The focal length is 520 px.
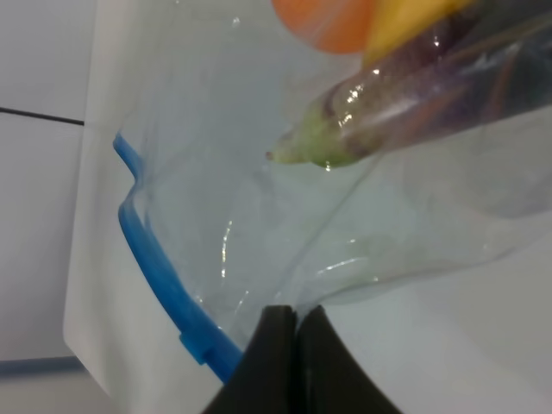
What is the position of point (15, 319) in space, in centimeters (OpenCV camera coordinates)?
(-32.3, 13.8, 65.4)

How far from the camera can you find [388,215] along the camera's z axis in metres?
0.245

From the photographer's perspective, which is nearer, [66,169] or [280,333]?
[280,333]

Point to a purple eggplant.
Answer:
(414,103)

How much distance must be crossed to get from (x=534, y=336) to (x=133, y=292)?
1.249 ft

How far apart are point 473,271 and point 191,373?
255 millimetres

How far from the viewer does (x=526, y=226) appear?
7.66 inches

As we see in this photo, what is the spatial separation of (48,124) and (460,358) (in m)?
0.548

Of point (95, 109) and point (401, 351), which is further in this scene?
point (95, 109)

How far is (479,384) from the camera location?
202 millimetres

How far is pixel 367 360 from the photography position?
247 mm

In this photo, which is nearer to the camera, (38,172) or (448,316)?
(448,316)

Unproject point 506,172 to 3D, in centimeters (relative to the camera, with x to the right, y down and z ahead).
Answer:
(8.7, -1.4, 20.2)

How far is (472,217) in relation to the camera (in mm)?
212

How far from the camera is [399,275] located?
23.4cm

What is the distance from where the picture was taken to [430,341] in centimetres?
22.1

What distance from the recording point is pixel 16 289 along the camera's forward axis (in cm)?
64.4

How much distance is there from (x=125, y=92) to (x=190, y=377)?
290 millimetres
